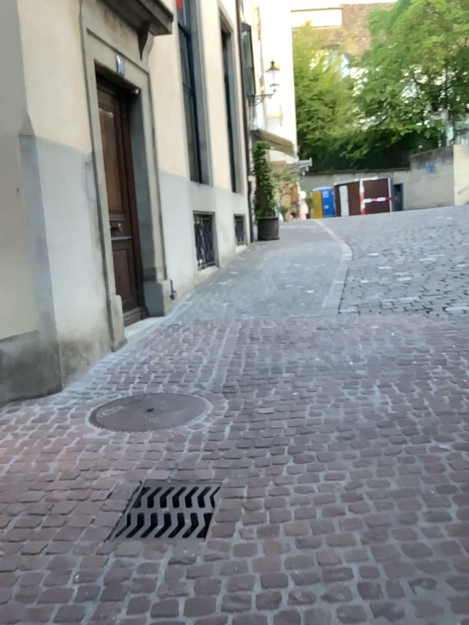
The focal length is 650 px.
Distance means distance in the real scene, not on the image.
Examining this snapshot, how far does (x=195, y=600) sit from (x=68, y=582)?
1.53 feet

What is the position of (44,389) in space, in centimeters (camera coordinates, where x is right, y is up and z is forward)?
(-127, -51, 437)

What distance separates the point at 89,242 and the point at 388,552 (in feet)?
11.4

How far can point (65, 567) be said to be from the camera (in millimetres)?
2316

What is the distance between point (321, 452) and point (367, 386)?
1.00m

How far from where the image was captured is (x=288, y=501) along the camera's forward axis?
8.80 ft

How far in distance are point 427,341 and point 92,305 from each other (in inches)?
99.9

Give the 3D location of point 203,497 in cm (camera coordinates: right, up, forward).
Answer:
(-13, -80, 280)

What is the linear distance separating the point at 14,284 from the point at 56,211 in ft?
2.00

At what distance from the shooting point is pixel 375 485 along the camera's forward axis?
2.71 meters

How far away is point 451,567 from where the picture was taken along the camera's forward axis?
209 cm

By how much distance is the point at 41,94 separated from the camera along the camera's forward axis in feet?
14.0

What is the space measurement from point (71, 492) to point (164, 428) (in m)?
0.83

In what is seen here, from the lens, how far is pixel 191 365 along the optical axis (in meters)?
4.82

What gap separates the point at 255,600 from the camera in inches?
79.8

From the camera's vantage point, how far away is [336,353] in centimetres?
480

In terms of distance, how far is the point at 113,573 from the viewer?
2.26m

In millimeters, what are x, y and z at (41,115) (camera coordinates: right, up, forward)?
(-1263, 1291, 4254)
